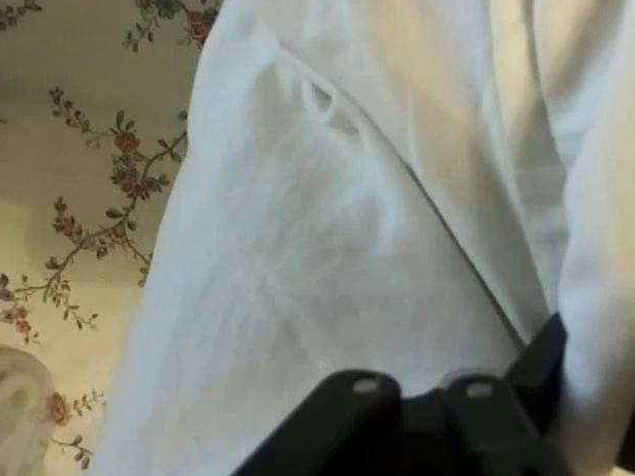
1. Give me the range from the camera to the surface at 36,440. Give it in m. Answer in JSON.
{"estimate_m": 0.581}
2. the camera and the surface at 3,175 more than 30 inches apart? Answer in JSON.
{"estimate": false}
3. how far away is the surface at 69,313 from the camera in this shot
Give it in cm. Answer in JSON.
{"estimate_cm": 54.9}
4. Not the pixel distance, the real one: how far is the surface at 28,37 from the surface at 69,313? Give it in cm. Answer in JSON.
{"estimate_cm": 18.1}
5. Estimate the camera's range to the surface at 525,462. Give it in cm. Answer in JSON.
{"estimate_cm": 9.5}
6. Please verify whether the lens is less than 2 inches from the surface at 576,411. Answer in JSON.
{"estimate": false}
